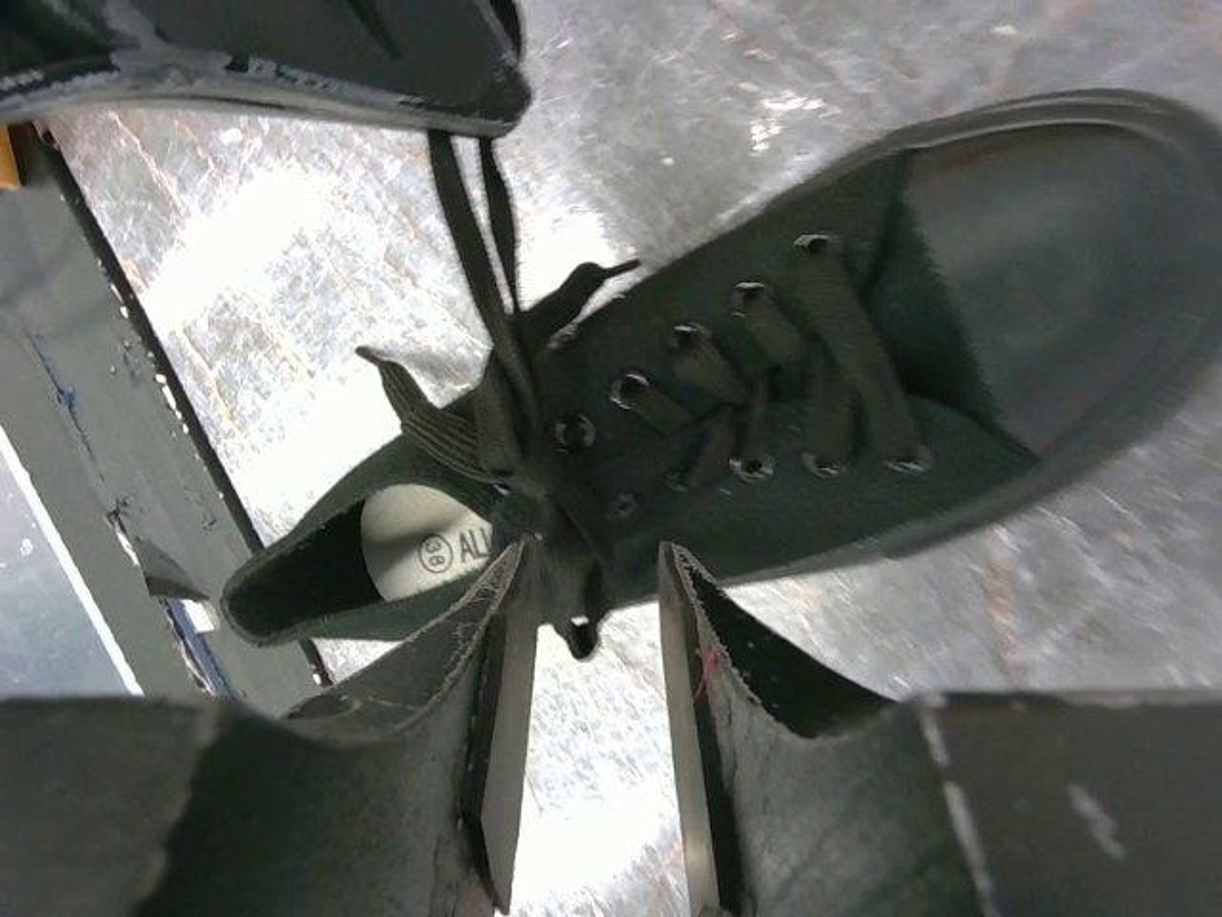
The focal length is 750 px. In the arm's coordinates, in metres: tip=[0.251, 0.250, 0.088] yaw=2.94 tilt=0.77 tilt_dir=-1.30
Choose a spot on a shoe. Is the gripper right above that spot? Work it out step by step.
Shoe: pixel (881, 367)
Spot straight below the gripper: (650, 524)
Gap right in the image ≈ 0.049 m
Gap up in the image ≈ 0.039 m
Image right, in the arm's axes = (cos(yaw), sin(yaw)) = (cos(2.94), sin(2.94)) = (-0.980, 0.200)
Image up, in the arm's axes = (-sin(yaw), cos(yaw)) = (-0.200, -0.980)
Move = gap right × image right + gap up × image up = 0.049 × (-0.980, 0.200) + 0.039 × (-0.200, -0.980) = (-0.056, -0.028) m
Goal = tip + move = (0.251, 0.250) + (-0.056, -0.028) = (0.195, 0.222) m
Distance to move = √((-0.056)² + (-0.028)²) = 0.063 m
Lined up (within 0.02 m)? 0.063 ≥ 0.02, so no
